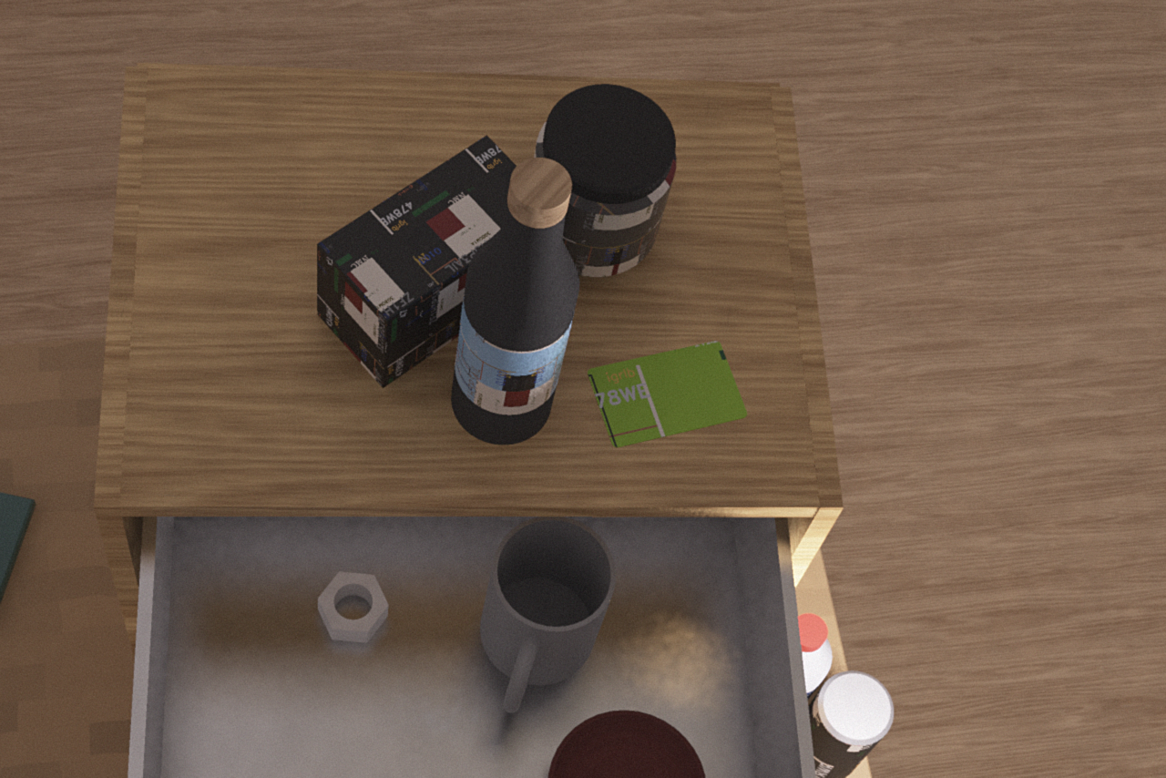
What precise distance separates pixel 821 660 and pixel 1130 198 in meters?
1.776

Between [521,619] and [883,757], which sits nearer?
[521,619]

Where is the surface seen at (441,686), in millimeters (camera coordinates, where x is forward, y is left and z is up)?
(1187, 89, -188)

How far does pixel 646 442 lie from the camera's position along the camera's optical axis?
1.114 meters

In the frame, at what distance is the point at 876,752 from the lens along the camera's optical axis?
262.5 centimetres

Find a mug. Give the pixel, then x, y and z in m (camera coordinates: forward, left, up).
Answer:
(545, 591), at (1.221, 0.025, -0.131)

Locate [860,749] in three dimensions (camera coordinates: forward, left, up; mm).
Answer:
(1596, -235, -306)

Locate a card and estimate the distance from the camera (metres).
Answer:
(666,394), 1.129 metres

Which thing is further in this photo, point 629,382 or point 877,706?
point 877,706

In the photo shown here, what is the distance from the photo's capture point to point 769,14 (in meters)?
3.208

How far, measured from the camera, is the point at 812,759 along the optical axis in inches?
42.53

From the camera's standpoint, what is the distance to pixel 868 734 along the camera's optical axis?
1587mm

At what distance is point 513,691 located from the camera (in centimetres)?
111.6

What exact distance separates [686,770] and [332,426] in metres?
0.309

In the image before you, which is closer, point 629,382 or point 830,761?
point 629,382

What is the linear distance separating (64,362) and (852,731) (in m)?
0.811

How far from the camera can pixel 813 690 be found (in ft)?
5.319

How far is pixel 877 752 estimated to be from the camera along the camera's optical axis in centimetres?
262.5

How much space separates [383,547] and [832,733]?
1.740 ft
